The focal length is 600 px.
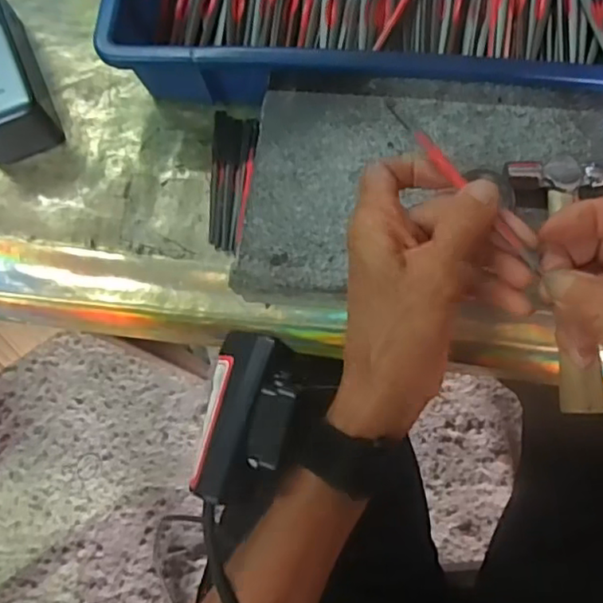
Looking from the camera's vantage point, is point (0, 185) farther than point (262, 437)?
Yes

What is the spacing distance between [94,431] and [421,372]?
0.796 meters

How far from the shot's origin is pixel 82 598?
88.6 cm

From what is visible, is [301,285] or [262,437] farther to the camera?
[301,285]

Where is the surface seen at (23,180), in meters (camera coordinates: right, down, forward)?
(-0.202, -0.089, 0.448)

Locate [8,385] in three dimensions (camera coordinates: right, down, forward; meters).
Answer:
(-0.449, 0.127, 0.967)

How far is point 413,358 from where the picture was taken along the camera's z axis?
0.236 m

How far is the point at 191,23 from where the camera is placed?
437 mm

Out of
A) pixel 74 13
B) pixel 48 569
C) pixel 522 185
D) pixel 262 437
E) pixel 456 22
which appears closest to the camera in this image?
pixel 262 437

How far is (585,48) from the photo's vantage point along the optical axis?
0.406m

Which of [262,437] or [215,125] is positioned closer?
[262,437]

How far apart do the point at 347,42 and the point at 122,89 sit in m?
0.176

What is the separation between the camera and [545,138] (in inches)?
14.66

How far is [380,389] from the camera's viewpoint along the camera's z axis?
238 millimetres

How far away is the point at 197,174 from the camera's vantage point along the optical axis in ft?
1.454

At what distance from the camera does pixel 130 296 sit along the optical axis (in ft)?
1.449

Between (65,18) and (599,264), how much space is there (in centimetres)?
44.0

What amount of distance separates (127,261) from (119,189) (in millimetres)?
56

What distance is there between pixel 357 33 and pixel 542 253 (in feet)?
0.822

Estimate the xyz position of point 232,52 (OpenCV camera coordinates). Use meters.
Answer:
(-0.044, -0.159, 0.378)

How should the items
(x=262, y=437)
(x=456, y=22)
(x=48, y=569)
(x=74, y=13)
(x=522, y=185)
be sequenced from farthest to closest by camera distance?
(x=48, y=569) > (x=74, y=13) > (x=456, y=22) > (x=522, y=185) > (x=262, y=437)

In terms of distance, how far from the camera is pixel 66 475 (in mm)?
925

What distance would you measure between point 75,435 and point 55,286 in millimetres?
561
